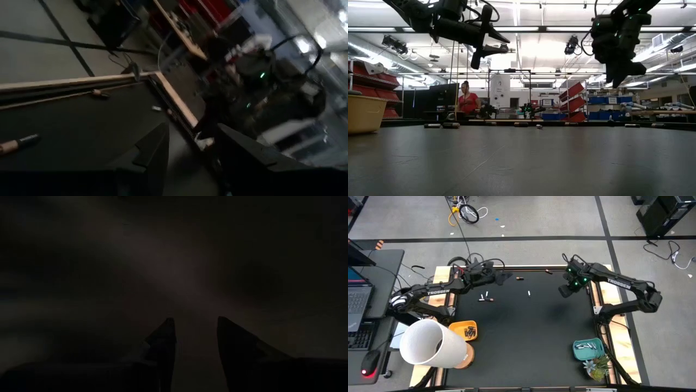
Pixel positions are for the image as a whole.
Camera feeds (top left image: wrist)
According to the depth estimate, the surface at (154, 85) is 67 centimetres from the camera.
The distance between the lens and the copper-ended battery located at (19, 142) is 25 centimetres.
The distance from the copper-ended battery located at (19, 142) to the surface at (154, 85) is 46 centimetres.
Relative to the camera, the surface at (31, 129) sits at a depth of 28 centimetres.
